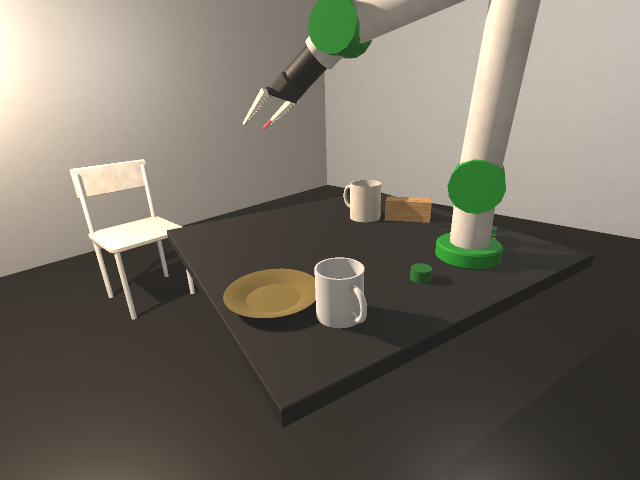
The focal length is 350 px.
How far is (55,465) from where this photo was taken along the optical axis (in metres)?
1.253

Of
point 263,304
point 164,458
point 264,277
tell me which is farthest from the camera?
point 164,458

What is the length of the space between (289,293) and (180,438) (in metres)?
1.061

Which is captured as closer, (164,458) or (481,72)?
(481,72)

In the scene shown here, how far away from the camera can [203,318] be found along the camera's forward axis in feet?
6.817

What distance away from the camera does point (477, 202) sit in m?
0.683

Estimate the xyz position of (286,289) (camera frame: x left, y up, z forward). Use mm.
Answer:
(63, -94, 665)

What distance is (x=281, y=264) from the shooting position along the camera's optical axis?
777 millimetres

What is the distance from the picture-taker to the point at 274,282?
27.11 inches

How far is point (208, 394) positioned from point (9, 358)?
44.57 inches

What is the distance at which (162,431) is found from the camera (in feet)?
4.492

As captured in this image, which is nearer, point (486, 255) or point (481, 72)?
point (481, 72)

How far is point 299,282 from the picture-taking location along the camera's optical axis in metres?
0.677

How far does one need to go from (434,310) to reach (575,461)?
112.3 cm

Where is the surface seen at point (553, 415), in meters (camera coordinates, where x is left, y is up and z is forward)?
(-0.917, -0.689, 1.383)

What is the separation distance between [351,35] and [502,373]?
5.119 feet

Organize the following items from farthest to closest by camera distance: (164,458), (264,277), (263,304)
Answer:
(164,458) > (264,277) > (263,304)

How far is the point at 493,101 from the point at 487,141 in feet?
0.227

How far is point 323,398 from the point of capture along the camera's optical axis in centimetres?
44.4

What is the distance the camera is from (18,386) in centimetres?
161.4

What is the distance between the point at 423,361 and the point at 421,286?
1171mm

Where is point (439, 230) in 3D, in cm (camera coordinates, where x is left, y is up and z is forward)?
(-32.0, 2.5, 94.2)

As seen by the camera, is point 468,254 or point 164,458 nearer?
point 468,254
